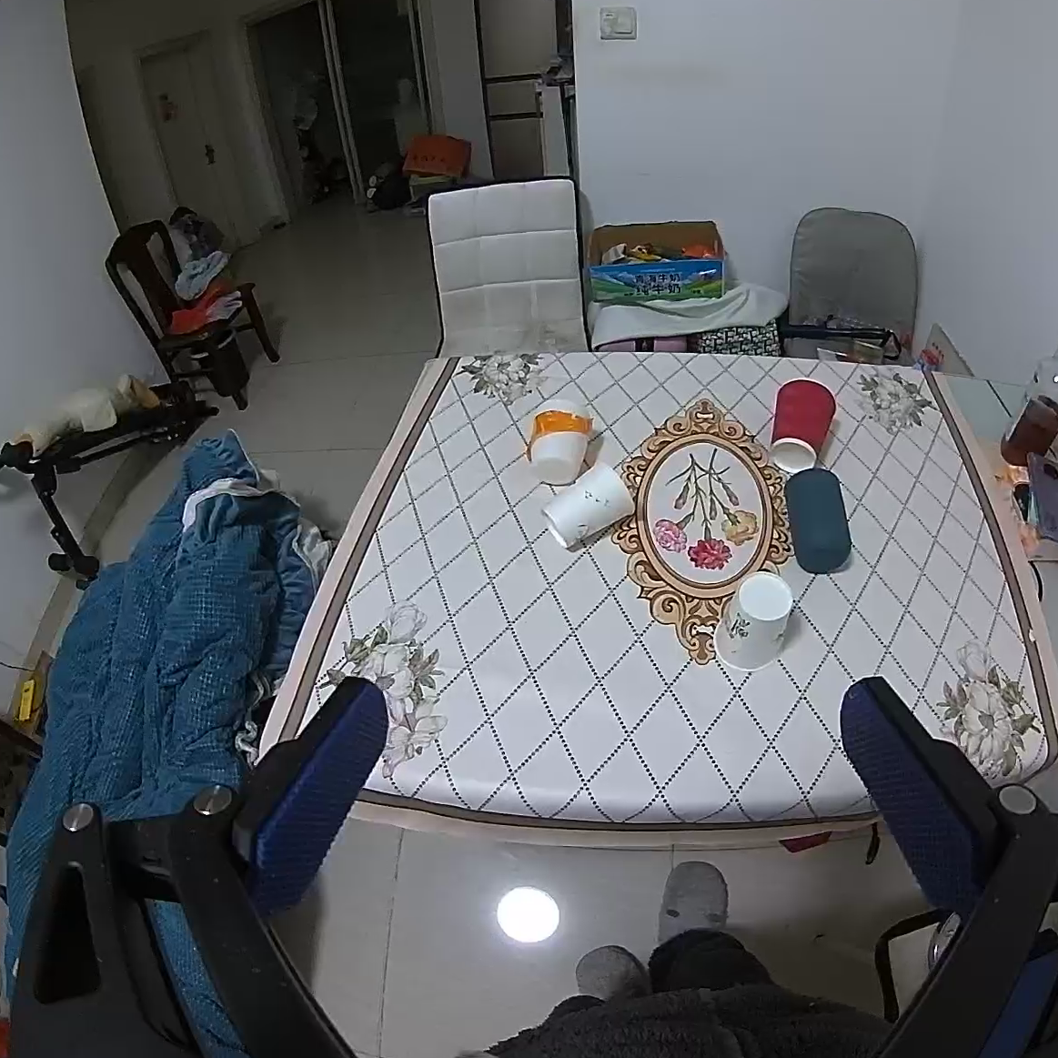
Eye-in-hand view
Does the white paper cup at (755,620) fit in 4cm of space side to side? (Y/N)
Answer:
N
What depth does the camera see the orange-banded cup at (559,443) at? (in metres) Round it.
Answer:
0.68m, roughly.
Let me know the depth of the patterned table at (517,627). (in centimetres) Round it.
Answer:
Approximately 59cm.
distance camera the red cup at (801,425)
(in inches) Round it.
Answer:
Approximately 27in.
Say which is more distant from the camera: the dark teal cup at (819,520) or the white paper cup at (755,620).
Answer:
The more distant is the dark teal cup.
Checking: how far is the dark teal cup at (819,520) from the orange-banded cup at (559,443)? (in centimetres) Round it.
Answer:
About 32cm.
